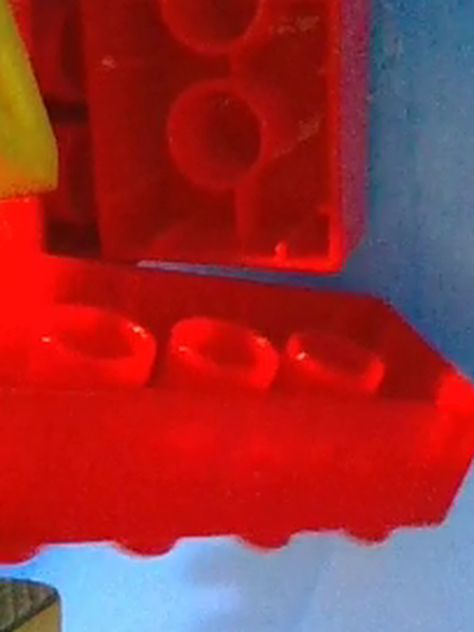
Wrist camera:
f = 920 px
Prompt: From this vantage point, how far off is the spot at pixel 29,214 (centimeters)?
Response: 11.5 cm

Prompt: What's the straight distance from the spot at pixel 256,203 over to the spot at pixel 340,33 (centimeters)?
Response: 2.2 cm

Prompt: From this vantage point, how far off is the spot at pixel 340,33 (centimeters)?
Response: 10.7 cm

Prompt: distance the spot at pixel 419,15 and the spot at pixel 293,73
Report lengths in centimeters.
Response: 2.4 cm

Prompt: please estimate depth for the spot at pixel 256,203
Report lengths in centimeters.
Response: 11.5 cm

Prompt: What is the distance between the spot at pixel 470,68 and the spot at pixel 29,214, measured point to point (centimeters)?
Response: 6.2 cm

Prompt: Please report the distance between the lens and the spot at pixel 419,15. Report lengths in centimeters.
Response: 12.4 cm

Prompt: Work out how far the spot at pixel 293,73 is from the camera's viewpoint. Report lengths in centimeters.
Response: 11.2 cm

